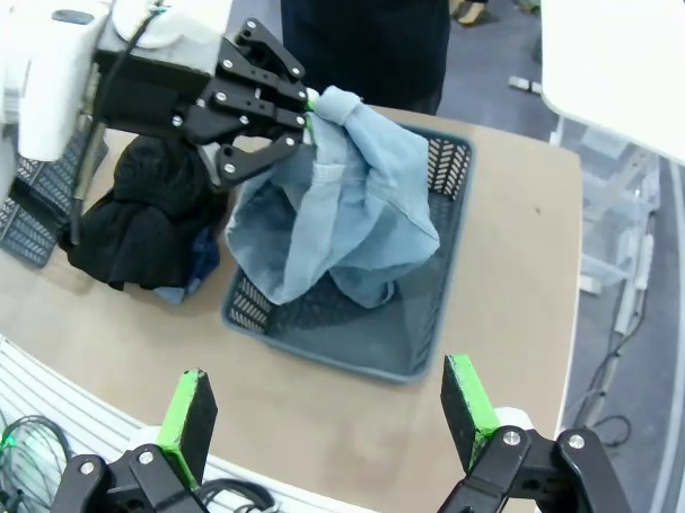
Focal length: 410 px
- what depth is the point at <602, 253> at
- 1422 millimeters
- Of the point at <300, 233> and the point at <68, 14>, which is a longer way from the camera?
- the point at <300, 233>
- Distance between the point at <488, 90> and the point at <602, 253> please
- 974 millimeters
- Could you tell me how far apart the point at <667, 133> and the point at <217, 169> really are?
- 858 millimeters
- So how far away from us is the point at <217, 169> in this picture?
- 226 millimeters
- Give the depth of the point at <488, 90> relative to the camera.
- 1855 millimeters
